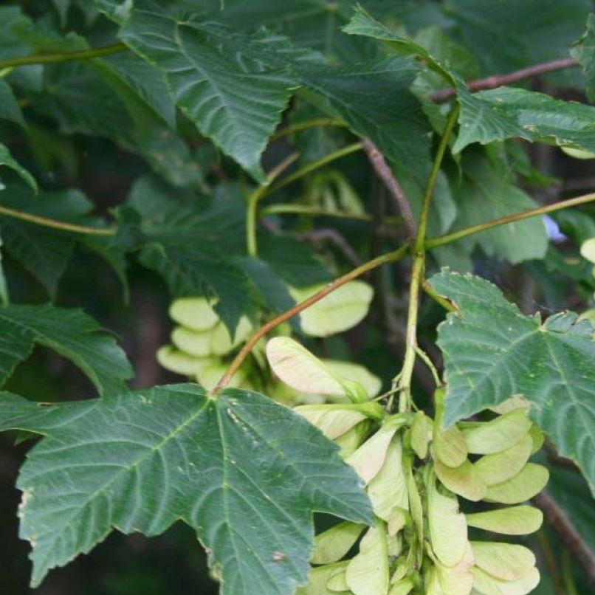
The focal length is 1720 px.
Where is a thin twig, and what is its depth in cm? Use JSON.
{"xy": [541, 210], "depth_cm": 56.8}
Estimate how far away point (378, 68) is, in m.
0.588
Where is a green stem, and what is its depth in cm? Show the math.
Position in the image: (419, 265)
Endpoints: (399, 410), (455, 104)
Span in the image = sqrt((455 - 399)^2 + (410 - 104)^2) = 311 px
Actual span: about 9.8 cm
Distance = focal length * actual span / span in the image = 1720 * 9.8 / 311 = 54.2 cm
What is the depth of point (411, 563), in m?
0.498
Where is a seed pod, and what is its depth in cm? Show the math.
Position in the image: (308, 371)
Endpoints: (266, 348), (365, 401)
Span in the image = sqrt((365 - 266)^2 + (401 - 348)^2) = 112 px
Actual span: about 3.4 cm
Distance = focal length * actual span / span in the image = 1720 * 3.4 / 112 = 52.2 cm
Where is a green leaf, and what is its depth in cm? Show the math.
Position in the image: (184, 481)
Endpoints: (0, 424), (369, 521)
Span in the image = sqrt((369 - 0)^2 + (521 - 424)^2) = 382 px
Actual span: about 11.0 cm
Distance = focal length * actual span / span in the image = 1720 * 11.0 / 382 = 49.5 cm
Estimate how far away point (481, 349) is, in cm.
48.9
